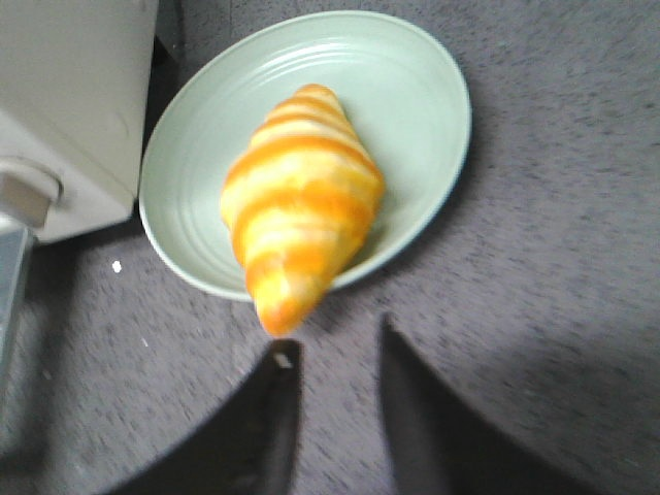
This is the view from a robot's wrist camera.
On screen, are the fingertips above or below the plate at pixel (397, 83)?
Below
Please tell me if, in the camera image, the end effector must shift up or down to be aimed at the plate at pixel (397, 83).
Up
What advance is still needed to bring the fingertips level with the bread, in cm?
11.8 cm
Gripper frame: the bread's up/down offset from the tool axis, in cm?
0.9 cm up
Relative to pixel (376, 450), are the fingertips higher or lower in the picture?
Higher
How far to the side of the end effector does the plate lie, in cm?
3.8 cm to the right
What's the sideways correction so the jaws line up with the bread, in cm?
1.5 cm to the left
